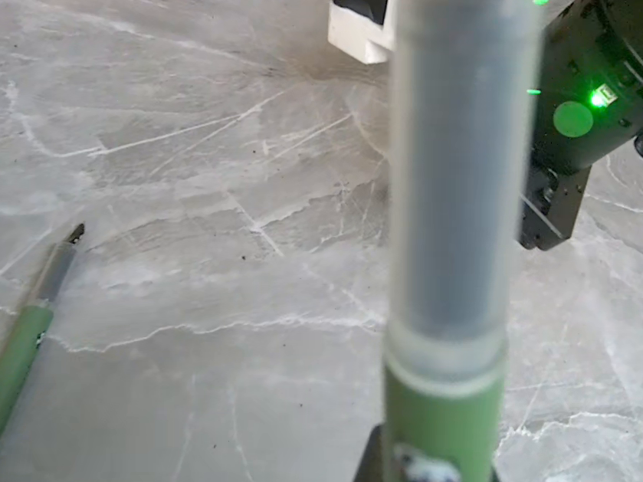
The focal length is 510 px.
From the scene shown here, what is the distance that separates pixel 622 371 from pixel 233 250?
0.229 meters

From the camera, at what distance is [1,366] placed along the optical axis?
0.248 m

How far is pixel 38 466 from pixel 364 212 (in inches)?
7.10

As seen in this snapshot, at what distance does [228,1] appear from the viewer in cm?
38.9

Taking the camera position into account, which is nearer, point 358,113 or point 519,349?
point 519,349

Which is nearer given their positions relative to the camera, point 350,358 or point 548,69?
point 548,69

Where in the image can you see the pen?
[450,222]

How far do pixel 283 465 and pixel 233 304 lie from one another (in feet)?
0.246

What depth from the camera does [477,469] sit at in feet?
0.178

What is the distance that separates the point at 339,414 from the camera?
0.851 feet

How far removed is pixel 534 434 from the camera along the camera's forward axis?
263 mm

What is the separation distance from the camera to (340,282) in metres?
0.291

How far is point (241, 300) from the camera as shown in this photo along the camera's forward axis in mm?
281

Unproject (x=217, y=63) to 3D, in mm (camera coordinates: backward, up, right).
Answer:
(-357, 113, -67)

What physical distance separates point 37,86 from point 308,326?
20.6 centimetres

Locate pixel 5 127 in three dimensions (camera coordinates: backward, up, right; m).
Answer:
(-0.313, 0.060, -0.166)

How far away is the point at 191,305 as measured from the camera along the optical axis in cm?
27.7

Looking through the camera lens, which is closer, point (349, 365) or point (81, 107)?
point (349, 365)
